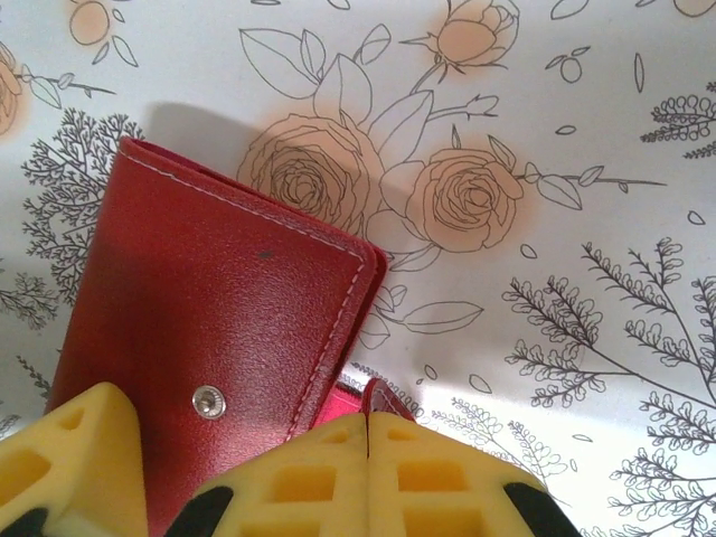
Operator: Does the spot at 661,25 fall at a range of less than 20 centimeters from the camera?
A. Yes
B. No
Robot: A
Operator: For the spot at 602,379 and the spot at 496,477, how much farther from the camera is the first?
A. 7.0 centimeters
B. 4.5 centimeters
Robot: B
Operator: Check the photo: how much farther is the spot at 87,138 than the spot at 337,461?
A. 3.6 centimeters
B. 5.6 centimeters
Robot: B
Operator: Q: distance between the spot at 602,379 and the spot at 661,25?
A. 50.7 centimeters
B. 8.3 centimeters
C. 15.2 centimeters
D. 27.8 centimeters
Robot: B
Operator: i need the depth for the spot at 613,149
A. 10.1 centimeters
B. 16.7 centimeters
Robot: A
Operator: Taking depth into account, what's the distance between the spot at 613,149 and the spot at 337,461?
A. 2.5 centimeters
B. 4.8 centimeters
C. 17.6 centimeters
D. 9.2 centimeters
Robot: D
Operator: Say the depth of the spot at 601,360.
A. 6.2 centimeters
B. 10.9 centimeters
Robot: B
